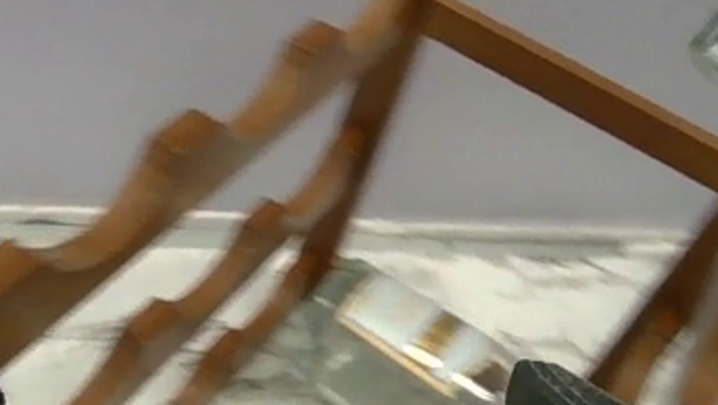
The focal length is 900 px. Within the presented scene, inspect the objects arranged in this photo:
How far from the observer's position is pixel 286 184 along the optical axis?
2.233ft

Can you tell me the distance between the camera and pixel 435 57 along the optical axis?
63.6 cm

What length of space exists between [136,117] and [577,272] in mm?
379

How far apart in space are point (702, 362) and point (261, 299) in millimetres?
345

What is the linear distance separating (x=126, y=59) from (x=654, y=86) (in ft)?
1.297

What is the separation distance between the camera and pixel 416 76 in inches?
25.36

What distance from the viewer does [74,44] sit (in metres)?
0.555

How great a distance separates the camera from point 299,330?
0.548 metres

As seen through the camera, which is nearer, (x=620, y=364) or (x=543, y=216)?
(x=620, y=364)

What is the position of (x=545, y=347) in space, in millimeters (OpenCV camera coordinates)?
(138, 109, 677)

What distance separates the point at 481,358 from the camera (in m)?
0.523

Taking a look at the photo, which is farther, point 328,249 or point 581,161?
point 581,161

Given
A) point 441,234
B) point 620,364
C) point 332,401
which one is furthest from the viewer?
point 441,234

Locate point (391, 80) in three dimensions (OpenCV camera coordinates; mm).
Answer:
(17, -69, 523)

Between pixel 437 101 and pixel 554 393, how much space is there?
54.4 cm

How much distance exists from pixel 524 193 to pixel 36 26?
0.409m

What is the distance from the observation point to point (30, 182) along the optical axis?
617 millimetres

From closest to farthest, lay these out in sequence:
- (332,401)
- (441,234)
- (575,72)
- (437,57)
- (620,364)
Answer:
(575,72)
(620,364)
(332,401)
(437,57)
(441,234)

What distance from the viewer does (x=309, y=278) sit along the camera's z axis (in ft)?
1.974

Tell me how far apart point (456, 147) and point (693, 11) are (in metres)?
0.190

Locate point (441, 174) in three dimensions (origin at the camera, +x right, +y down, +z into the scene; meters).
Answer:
(0.063, -0.021, 0.719)

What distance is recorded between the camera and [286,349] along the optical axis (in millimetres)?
572
